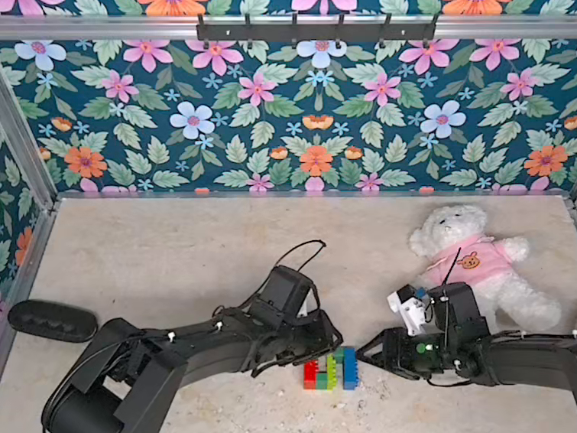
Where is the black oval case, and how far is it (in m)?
(59, 321), 0.985 m
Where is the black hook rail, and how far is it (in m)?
(206, 31), 0.929 m
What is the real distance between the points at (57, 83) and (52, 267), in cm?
35.6
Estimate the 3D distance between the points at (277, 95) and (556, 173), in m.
0.642
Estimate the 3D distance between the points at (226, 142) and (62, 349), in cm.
51.1
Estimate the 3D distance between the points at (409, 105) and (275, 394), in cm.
60.4
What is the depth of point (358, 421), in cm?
91.1
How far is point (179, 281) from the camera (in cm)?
108.9
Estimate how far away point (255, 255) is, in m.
1.121
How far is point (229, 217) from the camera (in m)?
1.187
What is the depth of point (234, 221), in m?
1.183
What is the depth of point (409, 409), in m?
0.921
